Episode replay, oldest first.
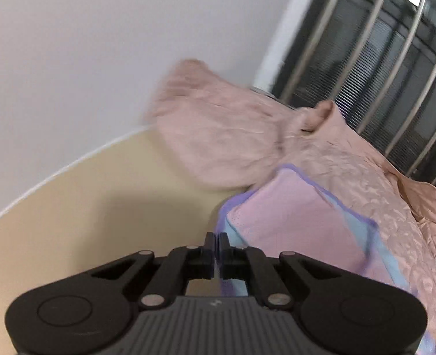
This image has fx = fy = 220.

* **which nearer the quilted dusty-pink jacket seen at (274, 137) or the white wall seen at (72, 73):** The white wall
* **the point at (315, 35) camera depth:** 20 inches
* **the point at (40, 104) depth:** 5 inches
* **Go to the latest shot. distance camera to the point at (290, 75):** 25 inches
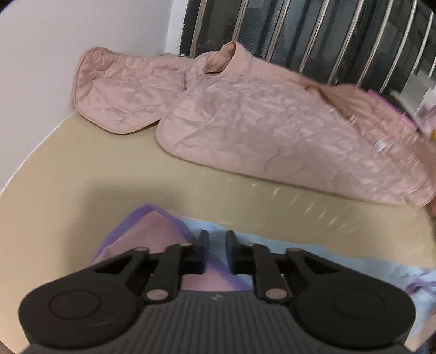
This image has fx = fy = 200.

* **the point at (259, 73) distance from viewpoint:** 23 inches
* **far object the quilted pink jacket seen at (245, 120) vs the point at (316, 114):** The point at (316, 114)
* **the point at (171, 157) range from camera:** 10 inches
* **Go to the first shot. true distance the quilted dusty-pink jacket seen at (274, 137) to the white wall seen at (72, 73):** 13 inches
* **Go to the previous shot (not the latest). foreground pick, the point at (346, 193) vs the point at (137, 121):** The point at (137, 121)
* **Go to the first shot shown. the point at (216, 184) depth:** 10 inches
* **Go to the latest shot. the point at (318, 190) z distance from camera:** 10 inches
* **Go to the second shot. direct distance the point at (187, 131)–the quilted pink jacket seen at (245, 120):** 5 inches
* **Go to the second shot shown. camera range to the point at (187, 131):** 11 inches
